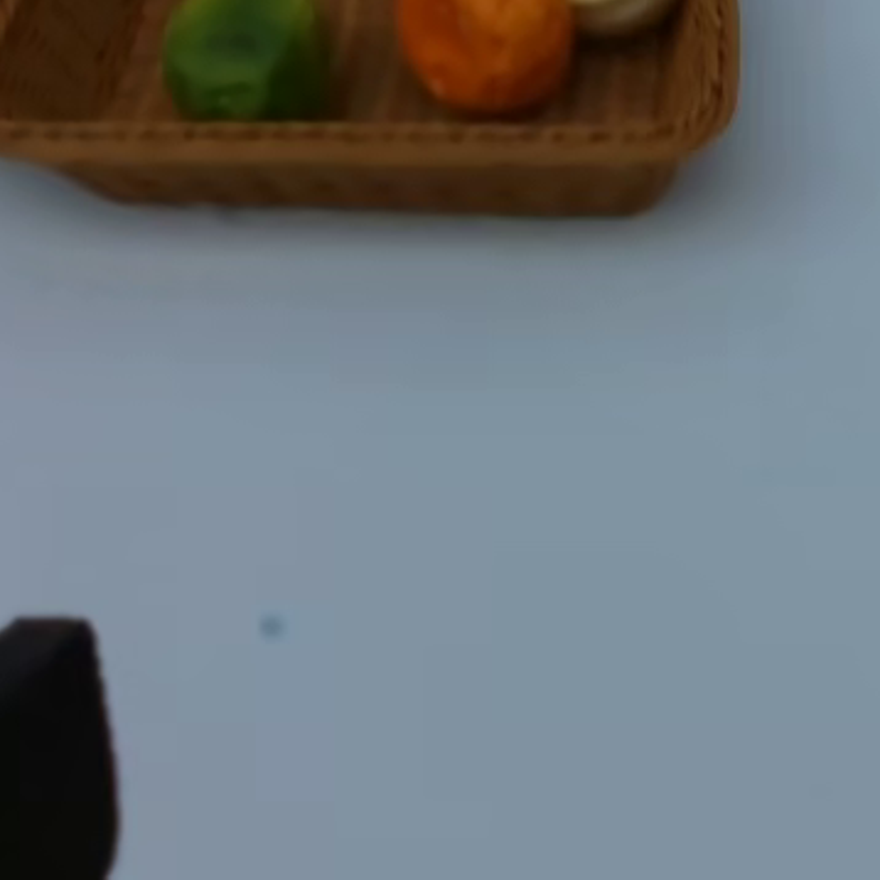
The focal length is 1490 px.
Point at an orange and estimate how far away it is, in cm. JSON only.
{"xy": [483, 8], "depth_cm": 58.8}
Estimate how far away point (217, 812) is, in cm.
44.1
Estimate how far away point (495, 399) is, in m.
0.543
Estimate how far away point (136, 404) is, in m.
0.542
